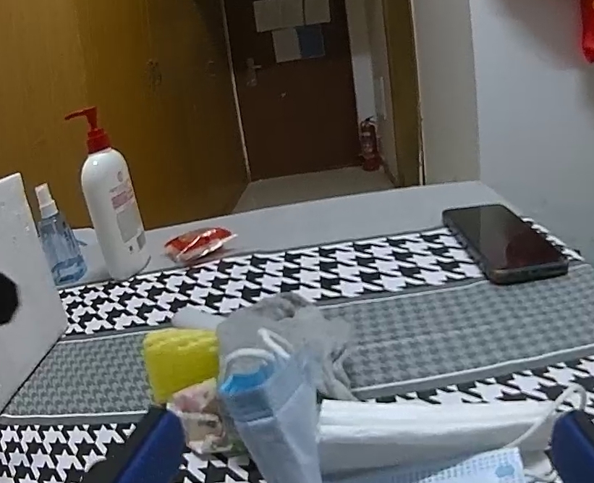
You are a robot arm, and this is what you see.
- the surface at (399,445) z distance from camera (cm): 16.8
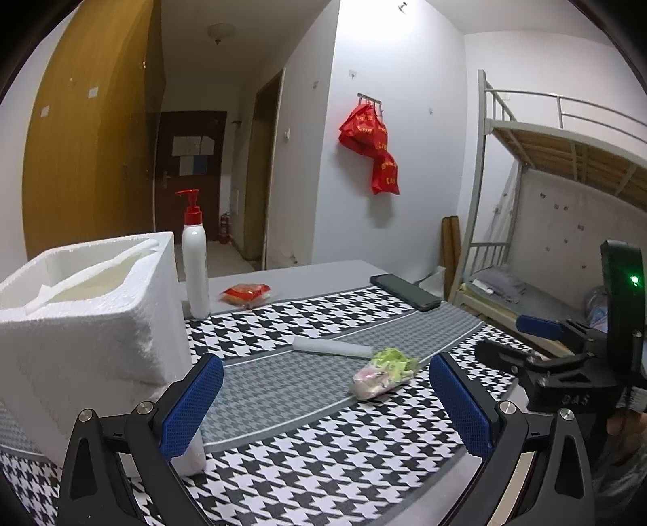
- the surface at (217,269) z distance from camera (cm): 255.2
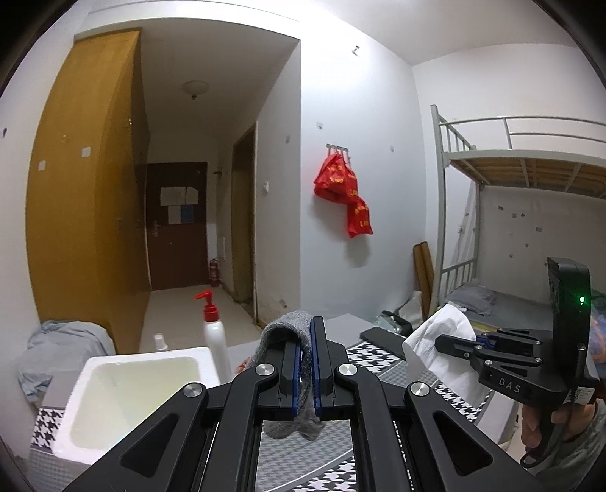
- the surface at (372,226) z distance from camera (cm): 181.8
